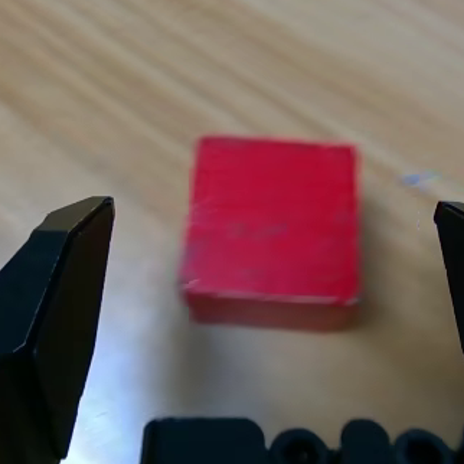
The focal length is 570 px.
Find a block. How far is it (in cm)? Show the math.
Position in the image: (275, 228)
Opposite edges: (189, 215), (357, 226)
Size in the image = √((357 − 189)² + (226 − 215)²) = 168 px
Actual size ≈ 3.8 cm
Distance from the camera = focal length × actual size / size in the image = 570 × 3.8 / 168 = 12.9 cm
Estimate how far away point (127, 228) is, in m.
0.164
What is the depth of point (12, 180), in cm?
17.3
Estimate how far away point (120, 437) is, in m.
0.141
